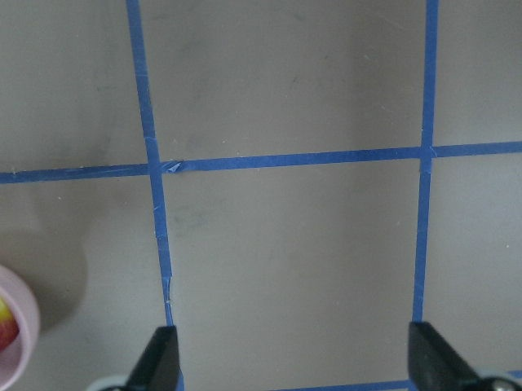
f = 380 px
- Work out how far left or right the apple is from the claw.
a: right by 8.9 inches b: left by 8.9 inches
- b
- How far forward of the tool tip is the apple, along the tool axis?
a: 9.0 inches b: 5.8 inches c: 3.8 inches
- b
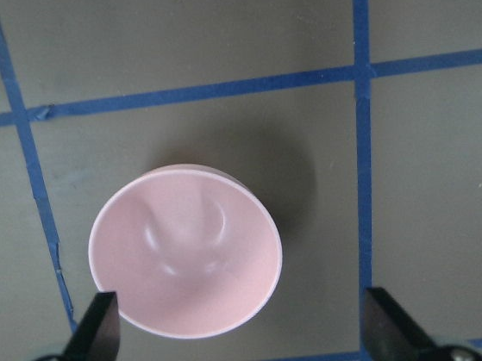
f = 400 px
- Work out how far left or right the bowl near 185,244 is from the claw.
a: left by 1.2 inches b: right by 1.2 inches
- a
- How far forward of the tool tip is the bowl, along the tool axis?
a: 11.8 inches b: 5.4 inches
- b
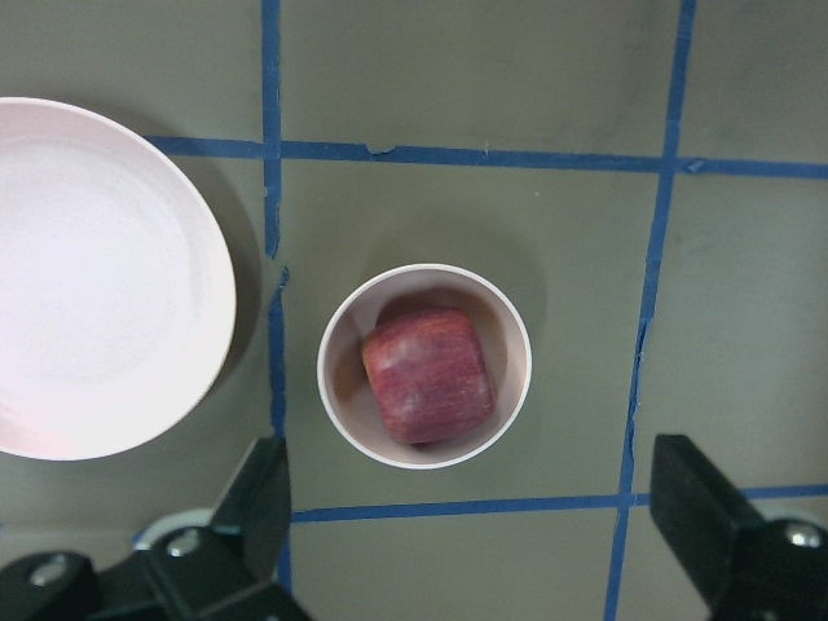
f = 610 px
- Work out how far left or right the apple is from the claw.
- left by 0.6 inches
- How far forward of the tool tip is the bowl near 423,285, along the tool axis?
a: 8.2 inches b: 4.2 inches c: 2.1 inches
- a
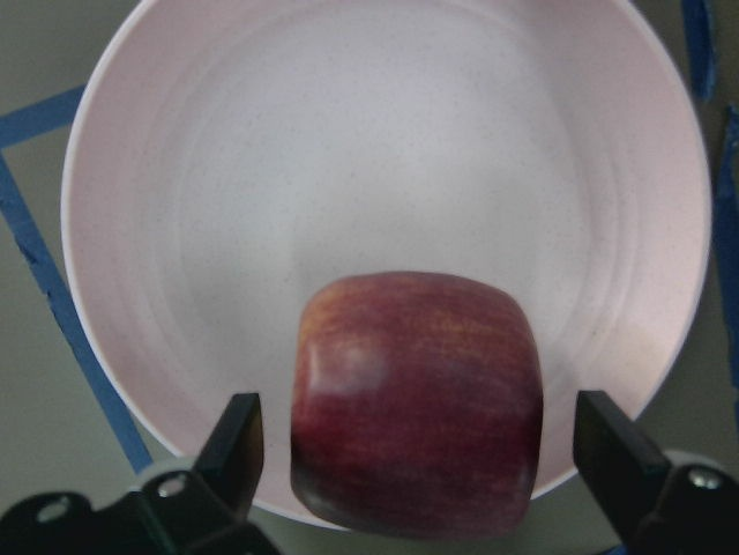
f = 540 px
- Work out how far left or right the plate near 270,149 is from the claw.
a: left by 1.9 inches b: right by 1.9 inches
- a
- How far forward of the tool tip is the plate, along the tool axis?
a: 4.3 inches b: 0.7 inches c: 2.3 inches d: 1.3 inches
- d
